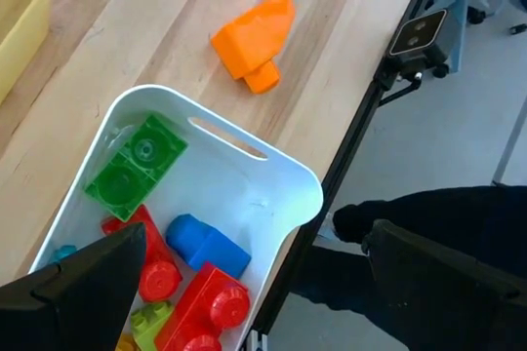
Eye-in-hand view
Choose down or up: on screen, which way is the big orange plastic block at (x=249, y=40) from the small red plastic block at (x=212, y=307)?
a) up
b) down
a
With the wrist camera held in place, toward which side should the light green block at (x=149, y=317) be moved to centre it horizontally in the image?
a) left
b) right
b
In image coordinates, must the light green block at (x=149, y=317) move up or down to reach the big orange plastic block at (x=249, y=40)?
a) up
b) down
a
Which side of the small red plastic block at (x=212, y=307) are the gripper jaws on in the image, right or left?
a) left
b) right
b
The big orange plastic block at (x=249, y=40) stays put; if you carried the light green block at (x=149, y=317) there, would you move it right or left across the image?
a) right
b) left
a
